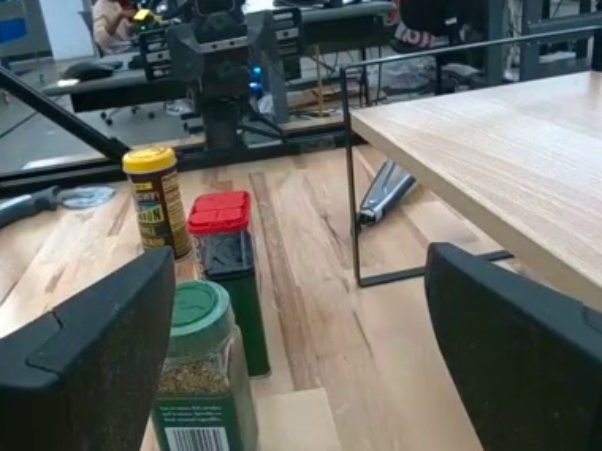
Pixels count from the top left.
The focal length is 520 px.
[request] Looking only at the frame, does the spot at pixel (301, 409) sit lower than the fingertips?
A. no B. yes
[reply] B.
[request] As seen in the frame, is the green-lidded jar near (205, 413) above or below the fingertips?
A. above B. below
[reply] B.
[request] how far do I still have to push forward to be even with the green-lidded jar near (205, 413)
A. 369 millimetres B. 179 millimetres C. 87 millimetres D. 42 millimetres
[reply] C.
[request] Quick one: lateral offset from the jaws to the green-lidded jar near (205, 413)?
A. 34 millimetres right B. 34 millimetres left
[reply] B.
